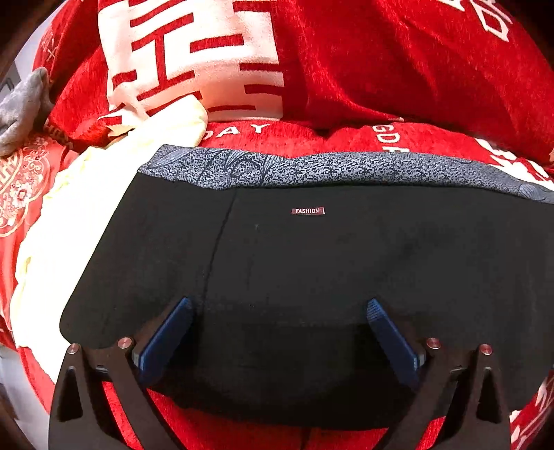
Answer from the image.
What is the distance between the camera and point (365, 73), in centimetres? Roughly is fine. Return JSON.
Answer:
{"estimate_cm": 21}
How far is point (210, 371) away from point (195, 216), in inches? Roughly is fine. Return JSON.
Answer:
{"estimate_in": 4}
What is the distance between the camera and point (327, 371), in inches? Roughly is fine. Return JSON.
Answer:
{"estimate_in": 3}
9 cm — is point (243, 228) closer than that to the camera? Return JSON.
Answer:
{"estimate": false}
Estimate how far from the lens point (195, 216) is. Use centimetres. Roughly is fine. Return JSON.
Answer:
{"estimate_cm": 14}
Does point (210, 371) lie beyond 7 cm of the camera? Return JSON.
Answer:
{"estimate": true}
